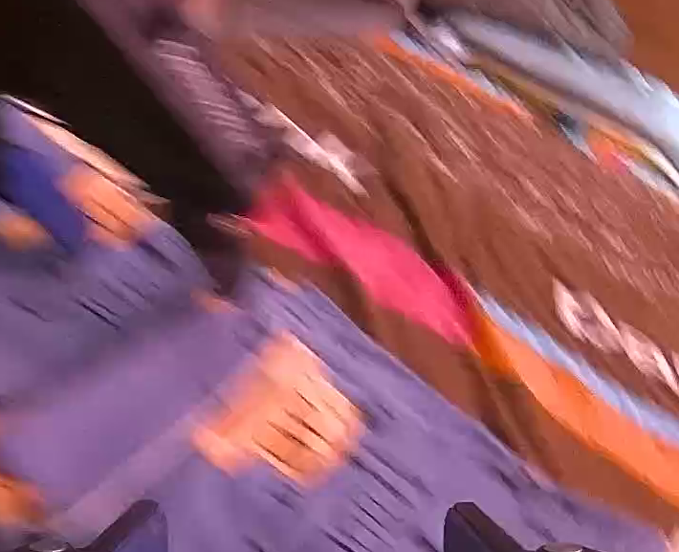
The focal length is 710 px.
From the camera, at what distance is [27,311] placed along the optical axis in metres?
0.247

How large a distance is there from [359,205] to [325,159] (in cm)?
6.7

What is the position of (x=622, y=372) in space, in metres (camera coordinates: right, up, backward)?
(0.186, -0.060, -0.443)

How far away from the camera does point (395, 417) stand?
284 mm

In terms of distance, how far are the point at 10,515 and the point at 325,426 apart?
124mm

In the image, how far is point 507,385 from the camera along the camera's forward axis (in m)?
0.360

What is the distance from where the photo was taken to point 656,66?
1584 millimetres

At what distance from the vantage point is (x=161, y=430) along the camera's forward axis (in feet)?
0.721

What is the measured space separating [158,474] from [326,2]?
1376mm

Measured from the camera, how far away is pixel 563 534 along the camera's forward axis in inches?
10.47

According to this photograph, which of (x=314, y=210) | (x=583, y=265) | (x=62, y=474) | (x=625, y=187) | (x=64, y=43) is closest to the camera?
(x=64, y=43)

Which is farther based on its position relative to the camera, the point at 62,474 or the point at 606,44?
the point at 606,44

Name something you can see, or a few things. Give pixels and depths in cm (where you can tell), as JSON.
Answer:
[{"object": "pants", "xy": [298, 547], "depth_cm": 20.6}, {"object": "blanket", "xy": [537, 184]}]

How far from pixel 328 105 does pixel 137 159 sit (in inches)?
20.69

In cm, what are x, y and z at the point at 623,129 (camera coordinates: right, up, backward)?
(56.9, 30.1, -134.8)

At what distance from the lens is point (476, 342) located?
39.1 cm

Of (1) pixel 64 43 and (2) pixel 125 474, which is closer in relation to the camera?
(1) pixel 64 43

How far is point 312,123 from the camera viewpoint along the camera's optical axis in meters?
0.604
